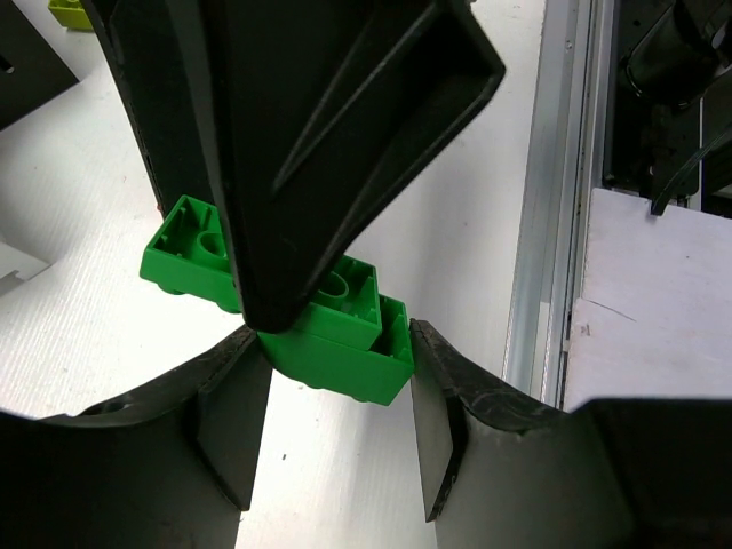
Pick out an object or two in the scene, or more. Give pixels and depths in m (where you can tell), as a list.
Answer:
- metal rail (558, 230): 0.344 m
- yellow-green brick (71, 12)

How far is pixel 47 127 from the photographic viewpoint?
34.3 centimetres

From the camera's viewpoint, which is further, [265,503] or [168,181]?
[265,503]

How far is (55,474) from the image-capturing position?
0.155 feet

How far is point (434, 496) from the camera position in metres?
0.094

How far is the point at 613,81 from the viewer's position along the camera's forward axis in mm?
364

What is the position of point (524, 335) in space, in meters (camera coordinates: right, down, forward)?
(0.120, 0.041, 0.322)

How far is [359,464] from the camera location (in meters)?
0.293

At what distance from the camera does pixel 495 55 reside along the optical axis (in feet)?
0.301

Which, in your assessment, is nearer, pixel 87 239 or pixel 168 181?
pixel 168 181

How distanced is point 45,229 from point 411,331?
0.311 metres

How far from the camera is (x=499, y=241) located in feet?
1.100

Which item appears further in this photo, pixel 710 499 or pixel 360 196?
pixel 360 196

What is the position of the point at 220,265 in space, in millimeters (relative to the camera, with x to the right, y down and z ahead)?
(-35, -3, 114)

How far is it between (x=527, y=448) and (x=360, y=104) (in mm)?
71

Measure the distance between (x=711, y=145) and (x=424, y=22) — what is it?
1.093 feet

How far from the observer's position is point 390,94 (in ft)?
0.315

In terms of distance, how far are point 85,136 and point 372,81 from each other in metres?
0.340
